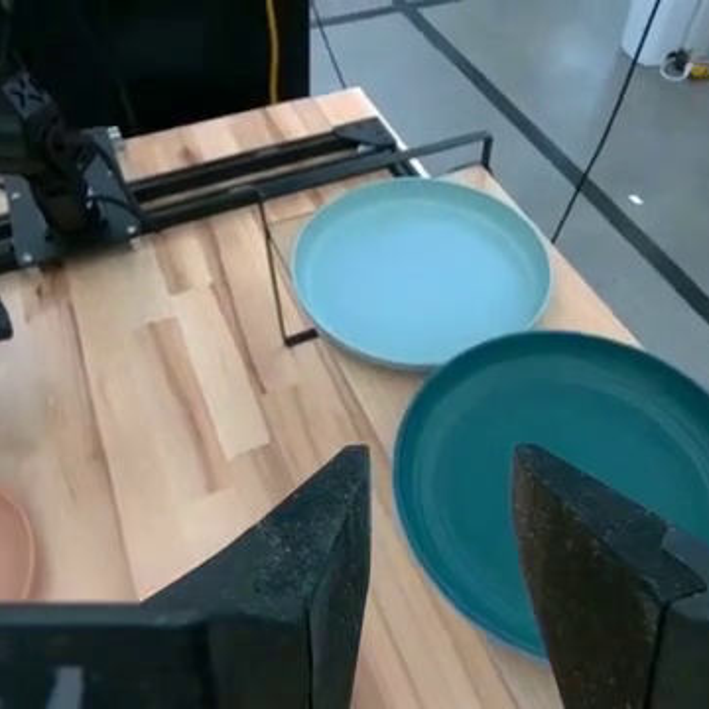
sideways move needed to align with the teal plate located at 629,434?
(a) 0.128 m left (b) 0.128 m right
(b)
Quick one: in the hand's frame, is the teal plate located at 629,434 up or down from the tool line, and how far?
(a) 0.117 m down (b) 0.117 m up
(a)
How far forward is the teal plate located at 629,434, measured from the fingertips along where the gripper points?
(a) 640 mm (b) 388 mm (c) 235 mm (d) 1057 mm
(c)
